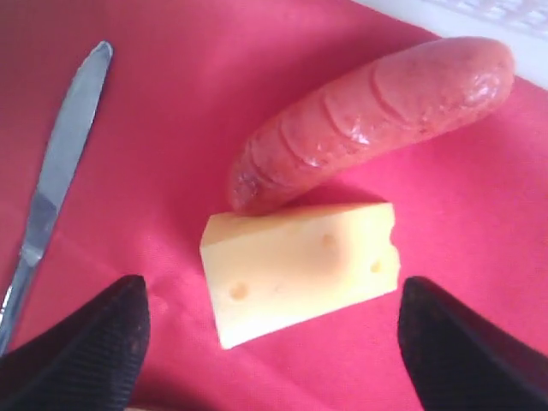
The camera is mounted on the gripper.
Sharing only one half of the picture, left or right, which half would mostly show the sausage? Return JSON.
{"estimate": "right"}
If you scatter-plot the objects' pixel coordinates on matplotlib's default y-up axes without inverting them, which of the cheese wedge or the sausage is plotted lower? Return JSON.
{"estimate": "the sausage"}
